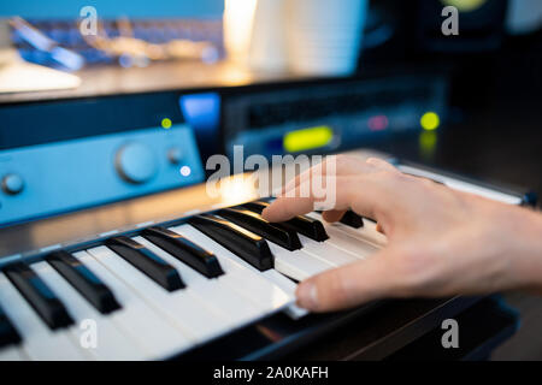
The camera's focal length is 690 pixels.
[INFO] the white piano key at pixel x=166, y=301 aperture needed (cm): 2.0
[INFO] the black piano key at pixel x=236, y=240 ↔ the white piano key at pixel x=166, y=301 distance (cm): 9.9
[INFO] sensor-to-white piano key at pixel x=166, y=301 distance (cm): 51.2
